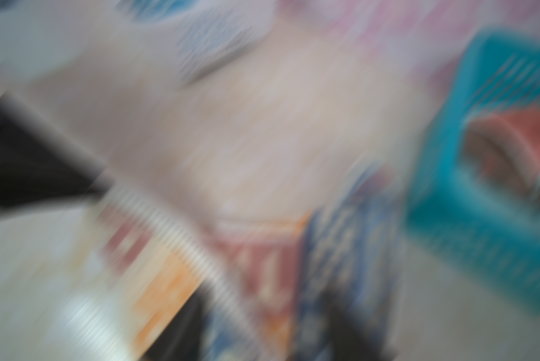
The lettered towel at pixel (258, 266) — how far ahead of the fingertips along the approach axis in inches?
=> 2.9in.
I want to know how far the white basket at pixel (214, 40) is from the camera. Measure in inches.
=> 11.2in.
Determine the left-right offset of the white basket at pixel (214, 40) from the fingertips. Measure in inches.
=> 2.6in left.
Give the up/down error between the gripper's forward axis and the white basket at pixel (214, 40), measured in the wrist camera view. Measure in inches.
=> 4.9in up.
